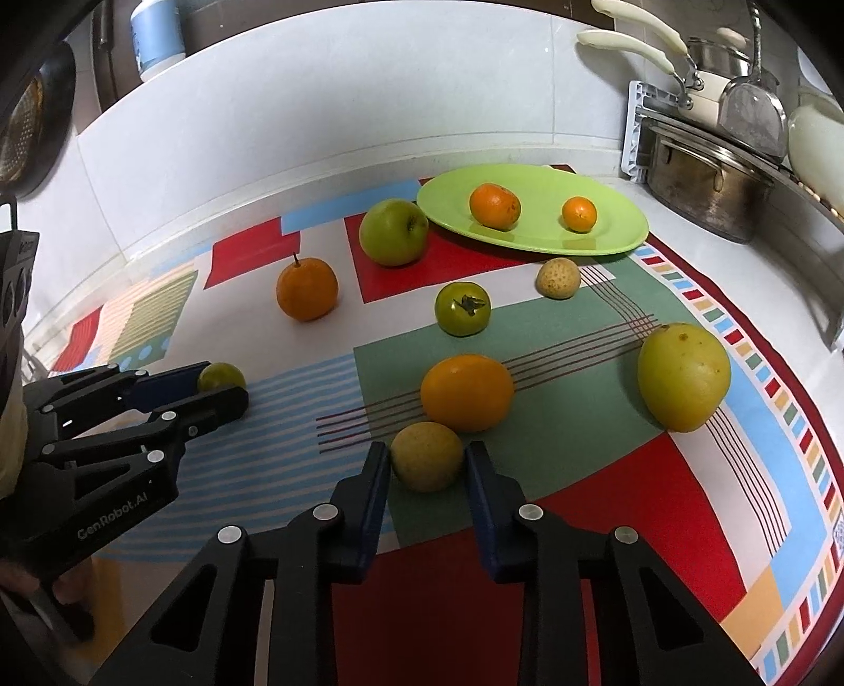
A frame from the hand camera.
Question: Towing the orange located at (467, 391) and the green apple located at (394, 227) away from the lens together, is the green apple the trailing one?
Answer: No

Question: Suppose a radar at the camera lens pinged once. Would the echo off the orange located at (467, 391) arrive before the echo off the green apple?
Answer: Yes

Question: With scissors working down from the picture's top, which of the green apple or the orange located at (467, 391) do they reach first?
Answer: The green apple

